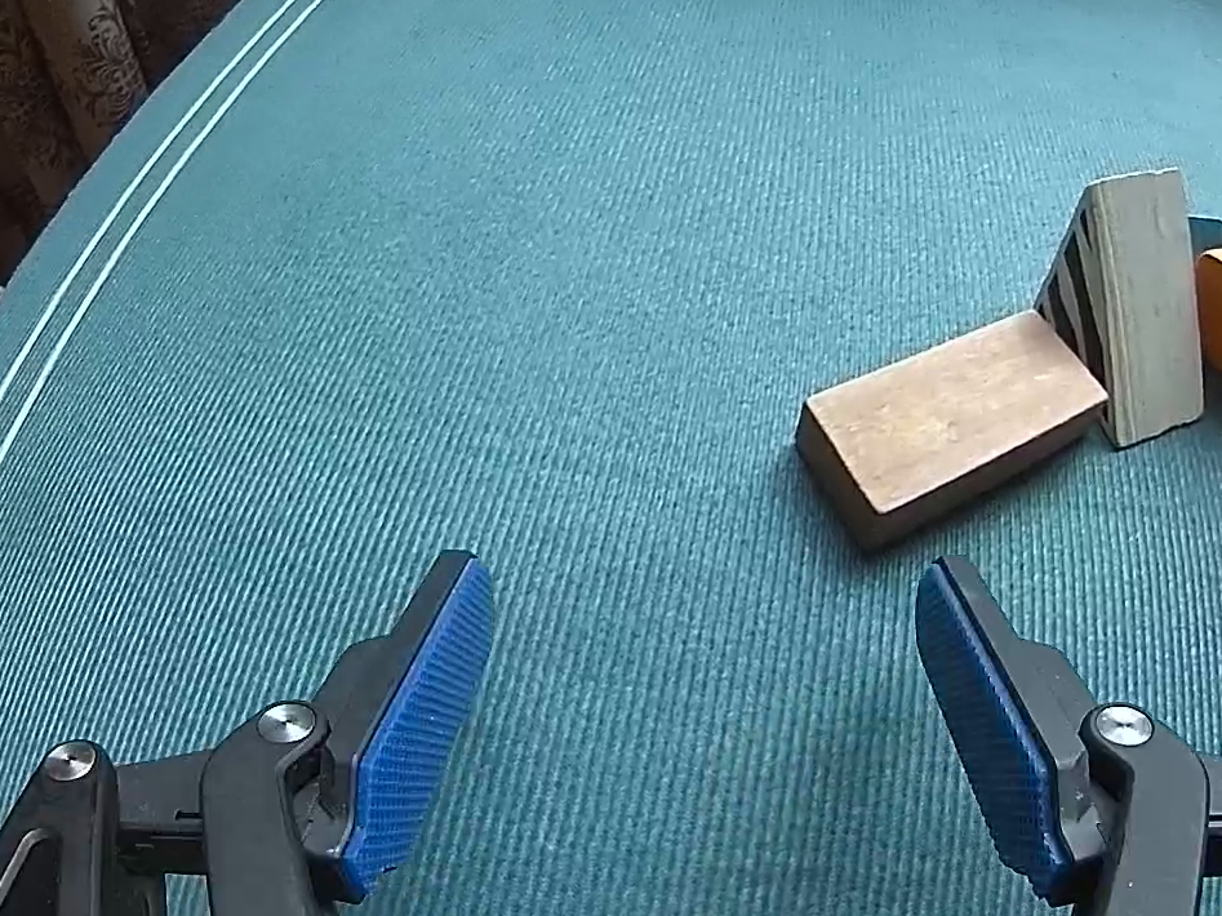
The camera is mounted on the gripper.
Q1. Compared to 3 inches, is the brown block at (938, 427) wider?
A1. No.

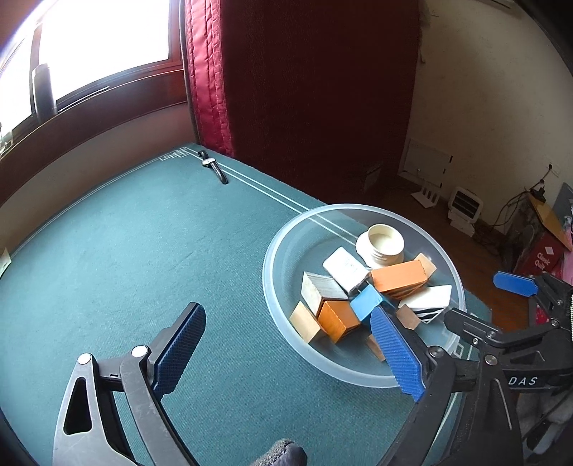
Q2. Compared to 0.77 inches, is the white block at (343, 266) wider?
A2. Yes.

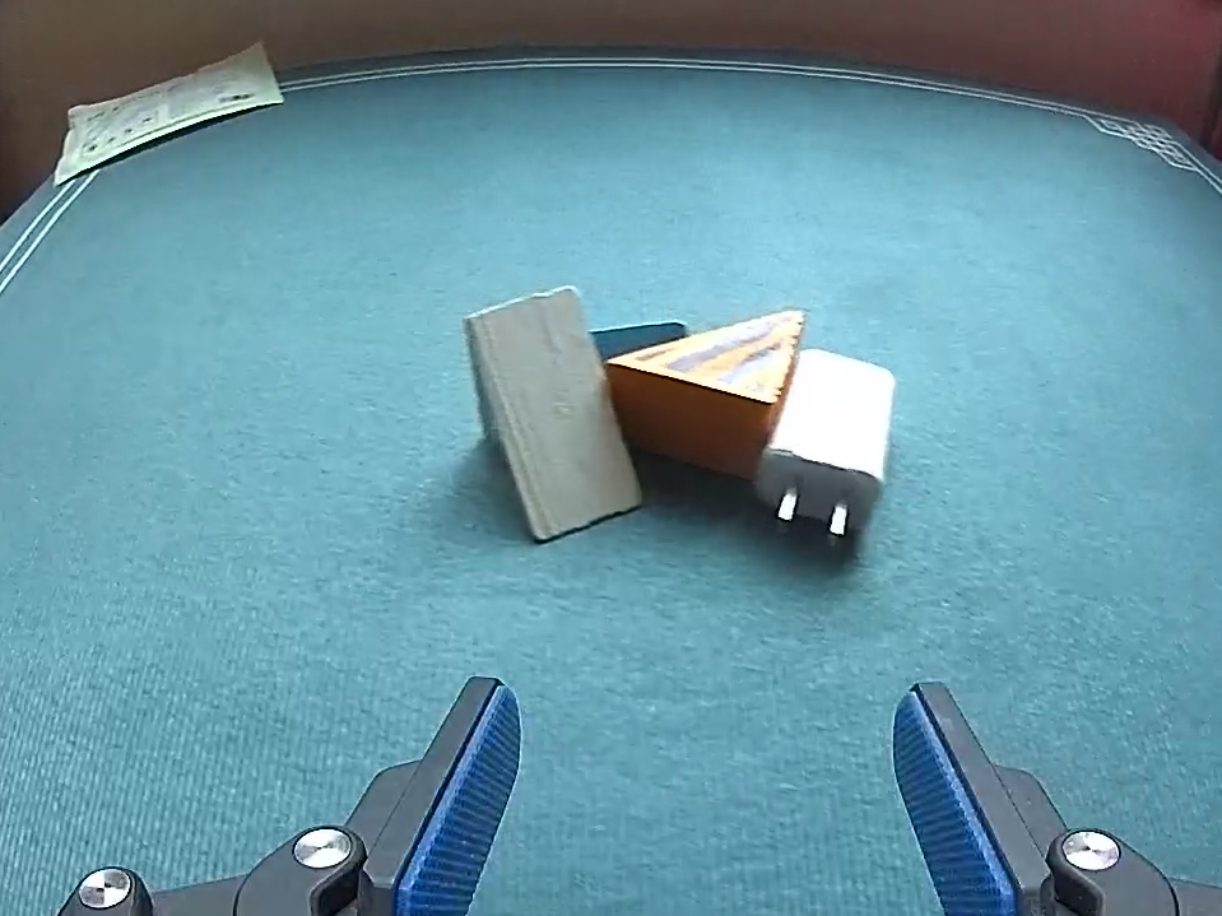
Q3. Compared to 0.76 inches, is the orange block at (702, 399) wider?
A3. Yes.

